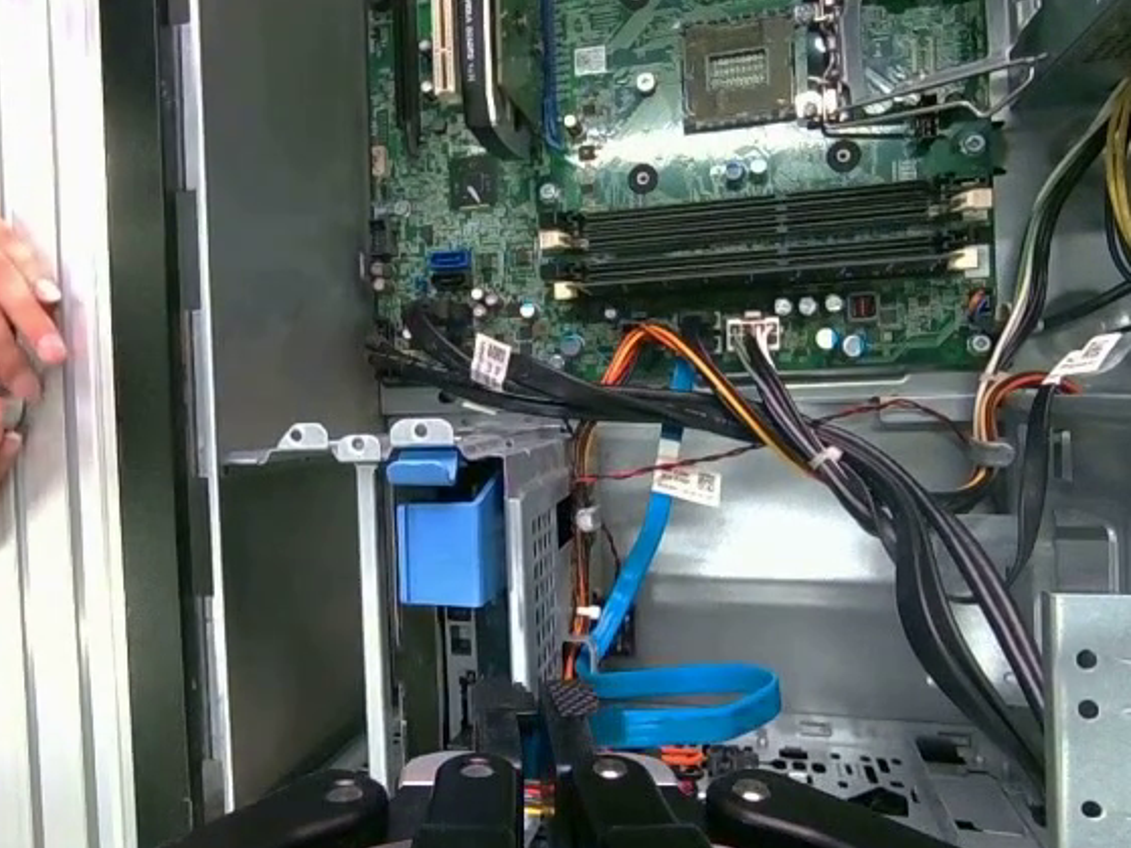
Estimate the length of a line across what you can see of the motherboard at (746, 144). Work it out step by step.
Real size ≈ 25.0 cm
Edge pixels: (371, 144), (998, 144)
Size in the image = 998 - 371 = 627 px
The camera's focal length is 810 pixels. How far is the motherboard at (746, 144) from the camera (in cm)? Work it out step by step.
Distance from the camera = focal length * real size / size in the image = 810 * 25.0 / 627 = 32.3 cm
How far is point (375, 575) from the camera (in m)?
0.214
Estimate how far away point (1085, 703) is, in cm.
15.9
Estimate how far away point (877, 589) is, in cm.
32.0
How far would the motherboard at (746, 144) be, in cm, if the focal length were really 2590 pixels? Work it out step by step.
Distance from the camera = focal length * real size / size in the image = 2590 * 25.0 / 627 = 103.3 cm
